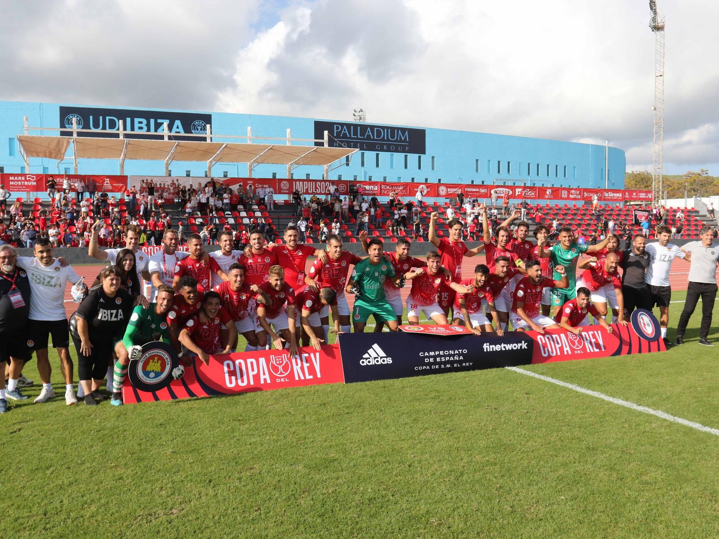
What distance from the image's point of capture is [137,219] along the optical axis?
85.5 feet

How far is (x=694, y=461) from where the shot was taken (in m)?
4.37

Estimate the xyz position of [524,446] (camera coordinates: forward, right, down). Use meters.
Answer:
(4.64, 1.40, 1.50)

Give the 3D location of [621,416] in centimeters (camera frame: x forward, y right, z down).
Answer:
(541, 258, 145)

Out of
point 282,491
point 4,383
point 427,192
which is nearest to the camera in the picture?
point 282,491

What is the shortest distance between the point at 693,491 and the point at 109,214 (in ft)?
86.5

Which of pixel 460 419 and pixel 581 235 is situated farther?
pixel 581 235

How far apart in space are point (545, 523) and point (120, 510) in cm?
277

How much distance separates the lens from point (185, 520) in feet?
11.4

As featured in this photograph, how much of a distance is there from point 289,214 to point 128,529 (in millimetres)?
28028

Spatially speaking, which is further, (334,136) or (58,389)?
(334,136)

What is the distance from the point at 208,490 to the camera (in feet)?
12.7

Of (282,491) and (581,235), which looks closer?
(282,491)

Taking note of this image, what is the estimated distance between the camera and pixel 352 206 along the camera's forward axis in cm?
3184

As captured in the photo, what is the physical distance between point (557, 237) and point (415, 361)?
31442mm

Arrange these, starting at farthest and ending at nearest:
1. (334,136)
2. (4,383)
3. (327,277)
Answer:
(334,136) → (327,277) → (4,383)

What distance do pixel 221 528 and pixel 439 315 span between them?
4983 millimetres

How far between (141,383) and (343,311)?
296 cm

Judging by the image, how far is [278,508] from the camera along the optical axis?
3.64 meters

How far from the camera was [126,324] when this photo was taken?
6.04 metres

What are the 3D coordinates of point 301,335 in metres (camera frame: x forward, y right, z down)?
(7.89, -0.84, 0.96)

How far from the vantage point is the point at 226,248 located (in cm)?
739

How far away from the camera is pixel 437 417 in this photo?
5350mm
